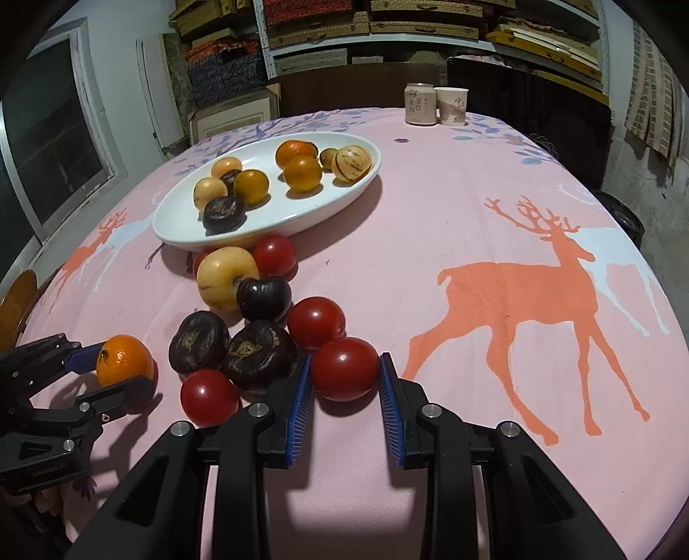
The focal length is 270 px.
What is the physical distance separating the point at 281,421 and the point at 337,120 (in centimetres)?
60.1

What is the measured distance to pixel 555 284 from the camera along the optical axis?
0.150m

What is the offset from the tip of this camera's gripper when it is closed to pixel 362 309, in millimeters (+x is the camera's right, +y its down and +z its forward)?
(9, -27, 30)

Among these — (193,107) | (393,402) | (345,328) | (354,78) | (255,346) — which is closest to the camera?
(393,402)

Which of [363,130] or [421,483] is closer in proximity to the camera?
[421,483]

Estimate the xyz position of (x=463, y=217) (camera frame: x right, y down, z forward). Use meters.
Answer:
(0.104, -0.067, 0.212)

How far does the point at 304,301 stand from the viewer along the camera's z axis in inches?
5.40

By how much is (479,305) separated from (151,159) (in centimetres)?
173.3

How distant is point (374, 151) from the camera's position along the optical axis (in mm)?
250

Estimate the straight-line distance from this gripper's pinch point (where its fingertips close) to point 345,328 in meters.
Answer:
0.028

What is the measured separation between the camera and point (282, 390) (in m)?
0.092

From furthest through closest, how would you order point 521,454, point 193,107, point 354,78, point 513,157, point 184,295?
point 193,107 → point 354,78 → point 513,157 → point 184,295 → point 521,454

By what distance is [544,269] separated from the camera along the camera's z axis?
0.531 feet

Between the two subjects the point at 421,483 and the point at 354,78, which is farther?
the point at 354,78

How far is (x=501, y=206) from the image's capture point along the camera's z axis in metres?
0.220

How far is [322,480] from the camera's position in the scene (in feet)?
0.317

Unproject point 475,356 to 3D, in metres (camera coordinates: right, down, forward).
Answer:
(0.070, 0.034, 0.128)

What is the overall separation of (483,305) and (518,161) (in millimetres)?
297

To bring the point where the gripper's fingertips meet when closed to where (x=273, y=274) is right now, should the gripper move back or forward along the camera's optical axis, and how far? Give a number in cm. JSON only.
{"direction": "forward", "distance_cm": 4.2}

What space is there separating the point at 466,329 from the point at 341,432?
0.288ft

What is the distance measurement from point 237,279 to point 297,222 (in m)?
0.059

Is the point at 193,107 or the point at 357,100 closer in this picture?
the point at 357,100

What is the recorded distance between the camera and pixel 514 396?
0.109 m

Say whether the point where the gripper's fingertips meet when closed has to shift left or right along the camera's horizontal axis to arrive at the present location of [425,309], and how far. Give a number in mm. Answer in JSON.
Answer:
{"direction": "right", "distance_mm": 46}

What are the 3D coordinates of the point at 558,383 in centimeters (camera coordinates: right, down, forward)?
(11.8, 5.0, 10.6)

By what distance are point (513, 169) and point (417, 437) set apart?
355mm

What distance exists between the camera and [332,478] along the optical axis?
97 millimetres
